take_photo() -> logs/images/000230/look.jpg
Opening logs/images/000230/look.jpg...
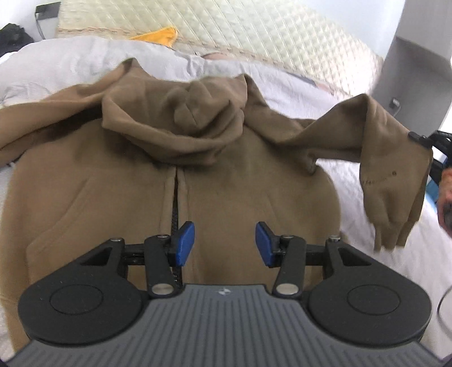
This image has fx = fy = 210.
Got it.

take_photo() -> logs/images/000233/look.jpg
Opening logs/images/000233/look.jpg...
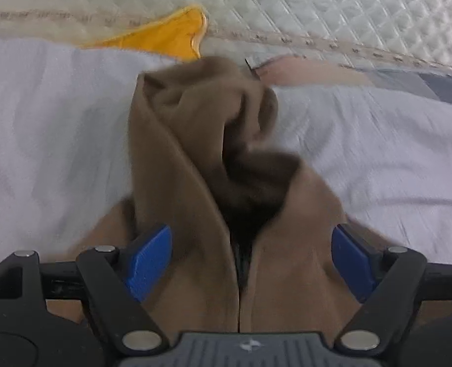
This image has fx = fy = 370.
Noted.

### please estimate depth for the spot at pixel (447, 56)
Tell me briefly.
Estimated at 805 mm.

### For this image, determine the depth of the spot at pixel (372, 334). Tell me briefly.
It's 63 mm away.

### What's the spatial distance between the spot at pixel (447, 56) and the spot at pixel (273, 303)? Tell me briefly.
Roughly 817 mm.

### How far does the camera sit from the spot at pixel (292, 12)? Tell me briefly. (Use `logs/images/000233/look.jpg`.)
Looks like 761 mm.

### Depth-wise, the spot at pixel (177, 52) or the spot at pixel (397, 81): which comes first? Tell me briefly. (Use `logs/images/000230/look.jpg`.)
The closer one is the spot at pixel (177, 52).

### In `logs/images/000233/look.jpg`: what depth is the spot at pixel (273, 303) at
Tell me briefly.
Roughly 356 mm from the viewpoint.

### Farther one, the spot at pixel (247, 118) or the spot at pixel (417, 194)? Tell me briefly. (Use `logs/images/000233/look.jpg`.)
Farther: the spot at pixel (417, 194)

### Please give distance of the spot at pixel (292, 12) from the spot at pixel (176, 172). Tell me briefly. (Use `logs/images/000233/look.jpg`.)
That's roughly 559 mm.

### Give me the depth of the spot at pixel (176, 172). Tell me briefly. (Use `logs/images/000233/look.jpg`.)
The camera is 381 mm from the spot at pixel (176, 172).

